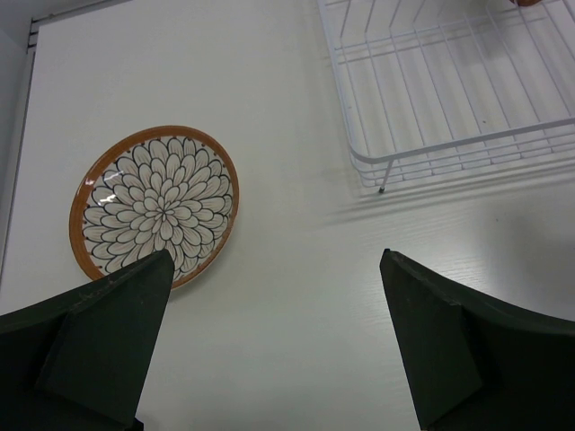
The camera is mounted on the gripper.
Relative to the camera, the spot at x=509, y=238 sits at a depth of 0.349 meters.
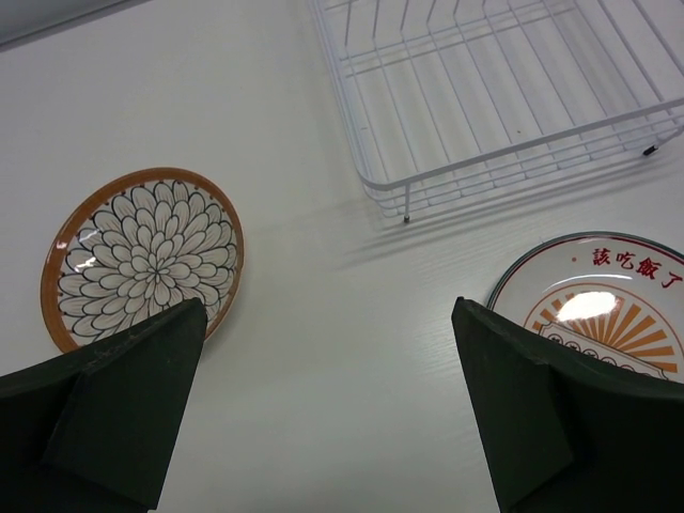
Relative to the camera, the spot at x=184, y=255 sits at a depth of 0.415 meters.
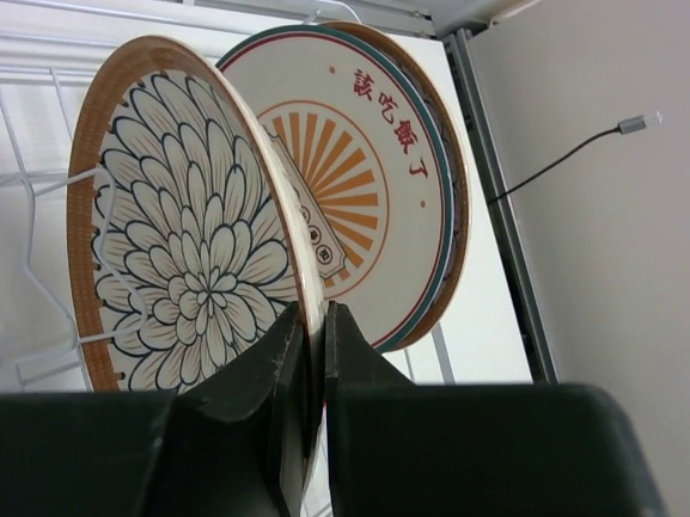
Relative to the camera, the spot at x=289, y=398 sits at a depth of 0.083 meters.
